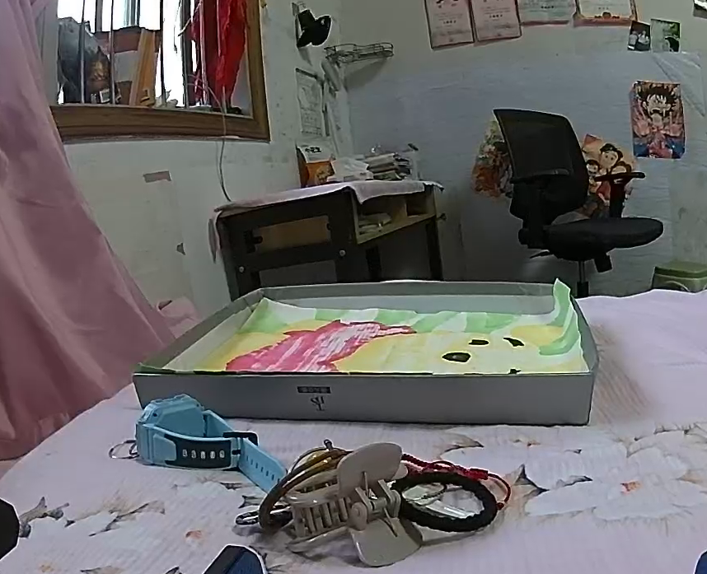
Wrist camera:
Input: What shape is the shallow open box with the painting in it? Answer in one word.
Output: Rectangular
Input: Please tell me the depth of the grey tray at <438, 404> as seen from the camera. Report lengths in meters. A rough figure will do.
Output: 0.4
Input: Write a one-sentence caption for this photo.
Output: A painting lies in an open box on a bed, with a watch, a hair clip and some bands in front and a desk and office chair behind.
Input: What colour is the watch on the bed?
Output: The watch is light blue.
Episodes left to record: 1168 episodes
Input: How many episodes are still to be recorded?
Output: 1168 episodes
